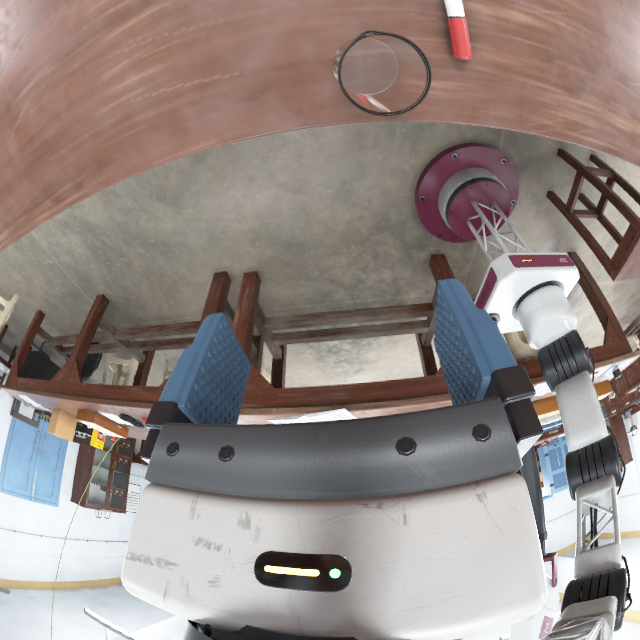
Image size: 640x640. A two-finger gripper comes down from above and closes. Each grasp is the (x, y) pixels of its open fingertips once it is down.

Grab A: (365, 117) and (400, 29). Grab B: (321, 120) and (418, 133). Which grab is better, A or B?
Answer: A

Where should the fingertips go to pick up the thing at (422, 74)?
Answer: [[356, 115], [400, 29]]

